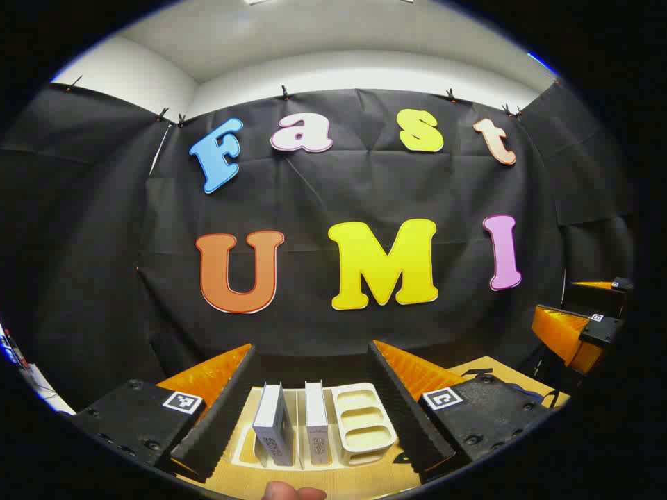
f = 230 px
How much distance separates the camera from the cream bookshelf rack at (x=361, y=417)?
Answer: Approx. 30.5 cm.
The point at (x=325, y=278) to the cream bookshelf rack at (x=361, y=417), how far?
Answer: Approx. 43.5 cm.
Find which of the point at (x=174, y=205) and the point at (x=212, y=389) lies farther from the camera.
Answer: The point at (x=174, y=205).
